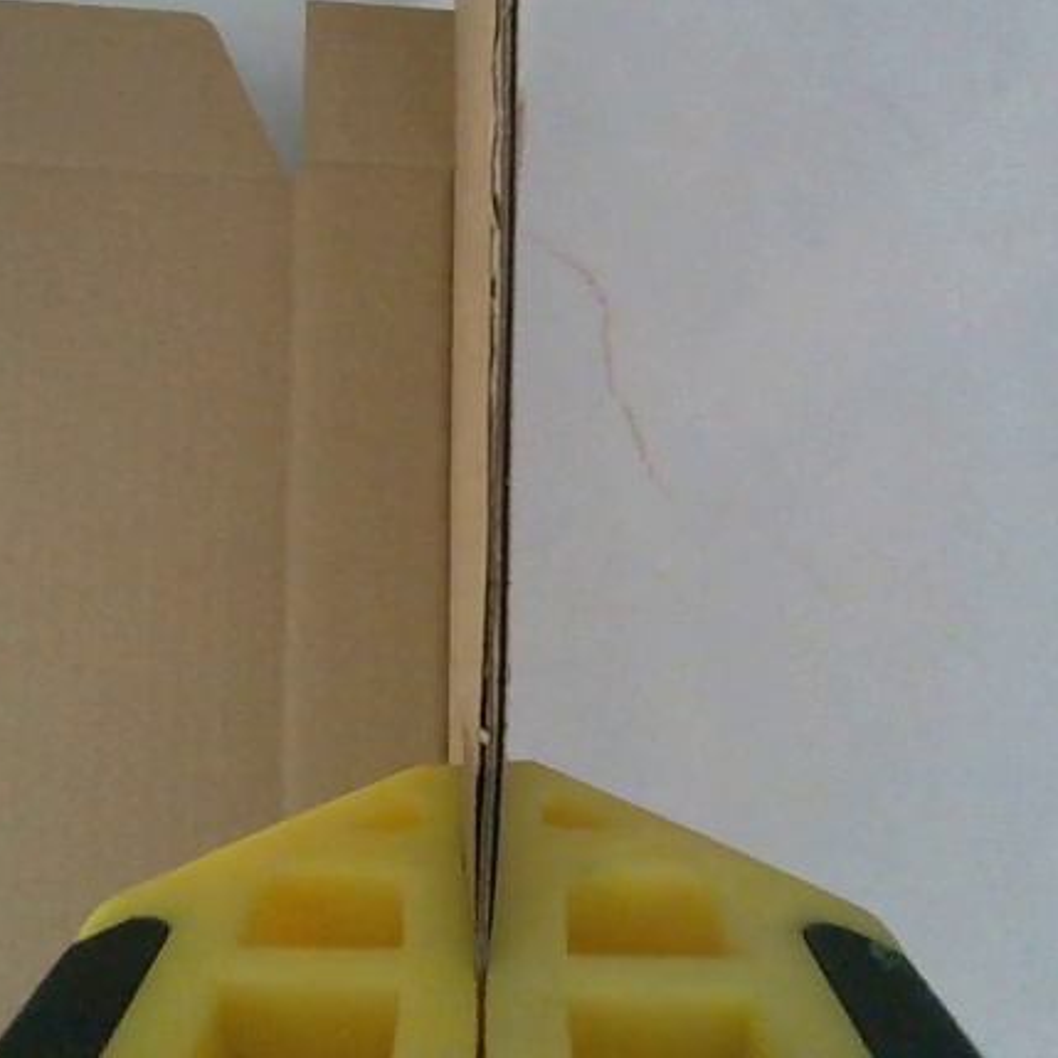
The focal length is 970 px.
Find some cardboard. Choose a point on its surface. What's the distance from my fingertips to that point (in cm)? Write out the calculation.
Where the fingertips would meet: at (482, 812), depth ≈ 9.4 cm
Cardboard: at (65, 398), depth ≈ 26.0 cm
Ahead = object depth - fingertip depth = 26.0 - 9.4 = 16.6 cm
Right of the fingertips ≈ -11.0 cm
Down from the fingertips ≈ -5.2 cm
Distance = √(ahead² + right² + down²) = √(16.6² + (-11.0)² + (-5.2)²) = 20.6 cm
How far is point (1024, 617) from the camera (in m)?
0.323
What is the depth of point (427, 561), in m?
0.266
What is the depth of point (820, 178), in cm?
34.5
